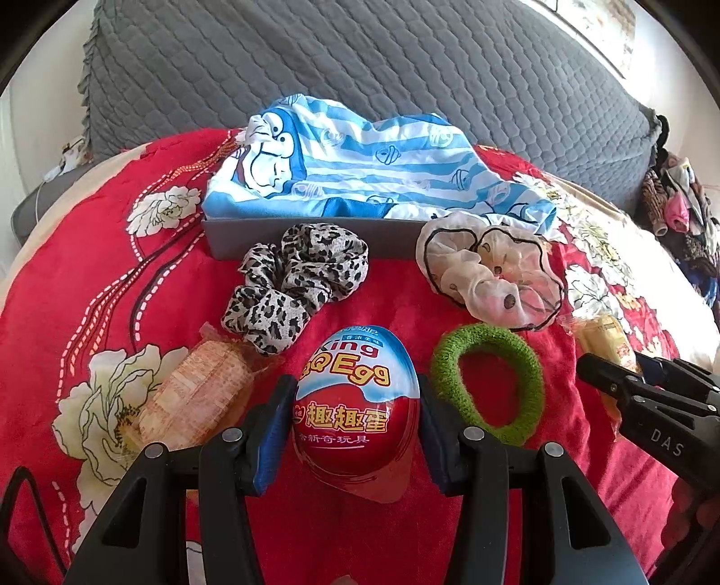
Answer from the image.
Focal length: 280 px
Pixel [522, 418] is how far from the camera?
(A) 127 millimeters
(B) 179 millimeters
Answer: A
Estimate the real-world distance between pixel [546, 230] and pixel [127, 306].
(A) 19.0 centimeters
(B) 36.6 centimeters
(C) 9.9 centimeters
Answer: B
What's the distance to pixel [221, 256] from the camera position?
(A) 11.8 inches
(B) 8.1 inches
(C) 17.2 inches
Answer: B
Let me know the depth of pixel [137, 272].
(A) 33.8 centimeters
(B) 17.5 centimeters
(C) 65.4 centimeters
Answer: B
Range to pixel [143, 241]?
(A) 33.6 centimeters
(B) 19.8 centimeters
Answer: B
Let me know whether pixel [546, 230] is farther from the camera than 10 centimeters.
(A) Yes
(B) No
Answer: A
